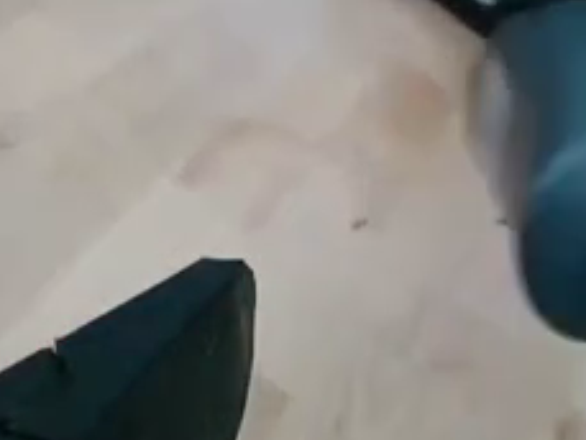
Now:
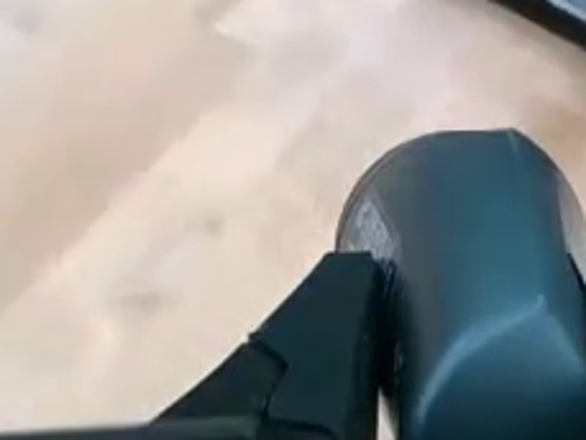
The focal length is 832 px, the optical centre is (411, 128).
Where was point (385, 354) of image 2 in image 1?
on the gripper
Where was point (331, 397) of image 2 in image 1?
on the gripper
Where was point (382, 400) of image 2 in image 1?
on the gripper
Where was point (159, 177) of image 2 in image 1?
out of view
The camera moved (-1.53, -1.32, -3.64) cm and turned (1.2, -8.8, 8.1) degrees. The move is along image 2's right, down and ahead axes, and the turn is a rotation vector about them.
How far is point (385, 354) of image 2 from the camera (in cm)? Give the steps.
Same point in image 1: it moves with the camera, so can't triangulate
Estimated depth ≈ 7.4 cm
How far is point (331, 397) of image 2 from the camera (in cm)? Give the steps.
Same point in image 1: it moves with the camera, so can't triangulate
Estimated depth ≈ 6.5 cm
